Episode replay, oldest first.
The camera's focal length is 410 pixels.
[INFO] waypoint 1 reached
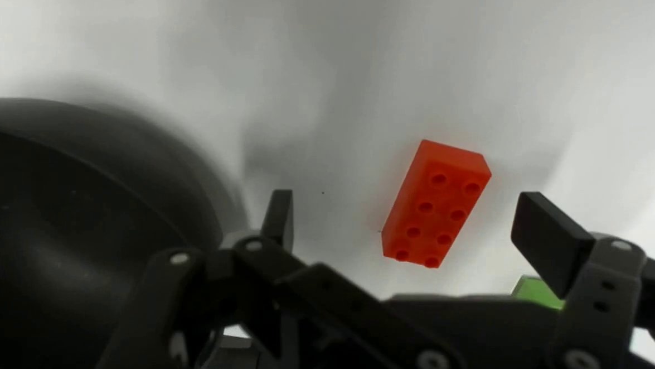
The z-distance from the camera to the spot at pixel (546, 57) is 6.8 in.
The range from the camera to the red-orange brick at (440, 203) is 7.6 in.
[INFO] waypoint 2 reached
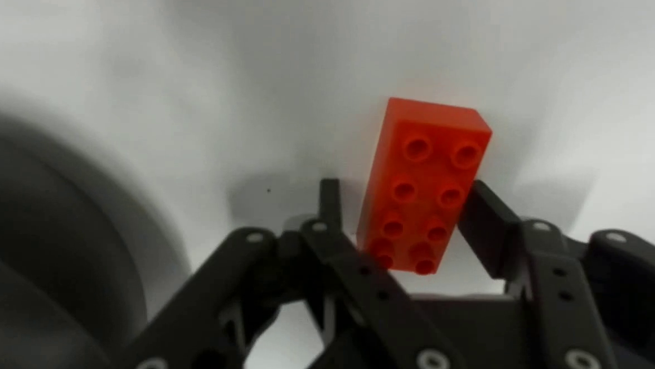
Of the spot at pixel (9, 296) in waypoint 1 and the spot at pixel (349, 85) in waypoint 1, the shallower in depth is the spot at pixel (349, 85) in waypoint 1.
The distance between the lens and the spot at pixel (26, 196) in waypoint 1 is 8.9 in.
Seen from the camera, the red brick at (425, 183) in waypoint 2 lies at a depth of 5.4 in.
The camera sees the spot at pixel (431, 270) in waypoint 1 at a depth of 9.7 in.
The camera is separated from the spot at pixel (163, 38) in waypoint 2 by 5.2 in.
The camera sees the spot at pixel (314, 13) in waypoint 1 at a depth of 6.7 in.
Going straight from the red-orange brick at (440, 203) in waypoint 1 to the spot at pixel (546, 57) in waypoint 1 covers 3.0 in.
